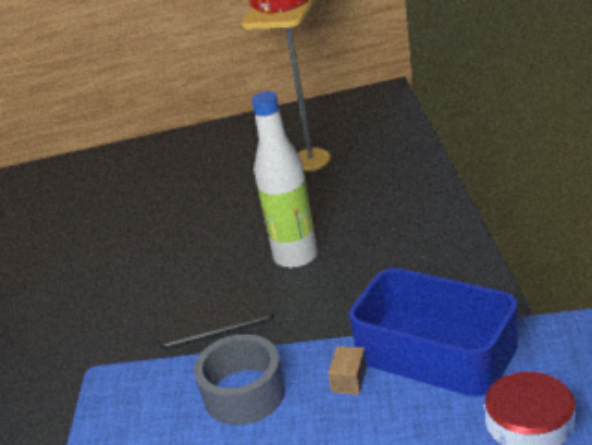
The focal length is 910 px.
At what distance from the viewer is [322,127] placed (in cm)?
148.6

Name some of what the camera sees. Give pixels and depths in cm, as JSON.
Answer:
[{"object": "bin", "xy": [438, 320], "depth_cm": 106.6}]

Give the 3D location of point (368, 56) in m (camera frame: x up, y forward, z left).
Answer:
(0.272, 1.552, -0.118)

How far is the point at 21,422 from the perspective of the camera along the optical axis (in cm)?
104.0

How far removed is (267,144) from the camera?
111.2 cm

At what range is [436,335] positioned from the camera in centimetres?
104.6

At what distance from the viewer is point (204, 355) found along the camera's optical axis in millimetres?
1012

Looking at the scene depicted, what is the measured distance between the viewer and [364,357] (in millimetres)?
1012

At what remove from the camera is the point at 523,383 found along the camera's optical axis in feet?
3.031

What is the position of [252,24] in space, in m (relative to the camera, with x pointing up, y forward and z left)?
(0.255, 1.216, 0.057)

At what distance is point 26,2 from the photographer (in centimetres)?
141.9
